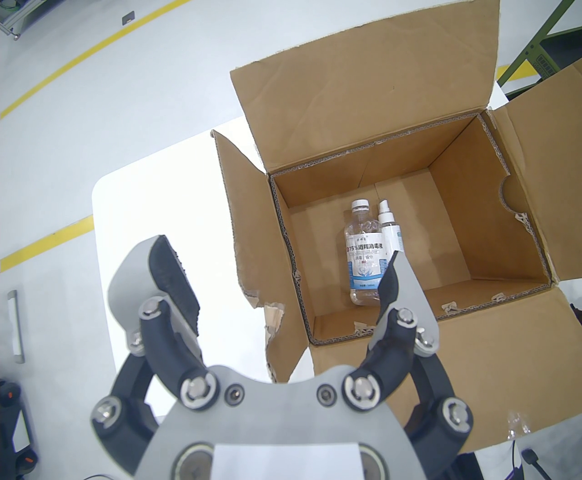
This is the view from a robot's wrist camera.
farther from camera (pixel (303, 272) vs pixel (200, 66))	pixel (200, 66)
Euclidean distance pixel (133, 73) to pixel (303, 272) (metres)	1.9
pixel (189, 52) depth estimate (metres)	1.3
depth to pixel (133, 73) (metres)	1.4
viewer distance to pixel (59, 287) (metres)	1.2
